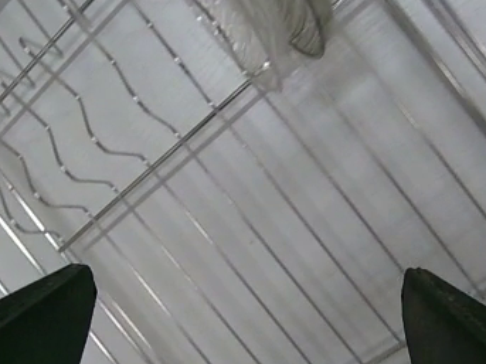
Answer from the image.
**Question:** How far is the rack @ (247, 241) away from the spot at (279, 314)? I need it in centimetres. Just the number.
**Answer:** 5.7

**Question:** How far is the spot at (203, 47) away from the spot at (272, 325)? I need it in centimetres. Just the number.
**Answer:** 19.7

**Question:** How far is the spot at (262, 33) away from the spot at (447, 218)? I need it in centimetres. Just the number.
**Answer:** 18.1

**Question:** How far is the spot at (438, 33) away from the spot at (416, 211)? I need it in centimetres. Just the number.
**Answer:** 11.0

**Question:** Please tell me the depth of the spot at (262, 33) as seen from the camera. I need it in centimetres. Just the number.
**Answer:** 24.9

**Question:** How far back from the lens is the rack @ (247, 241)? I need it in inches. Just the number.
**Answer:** 15.3

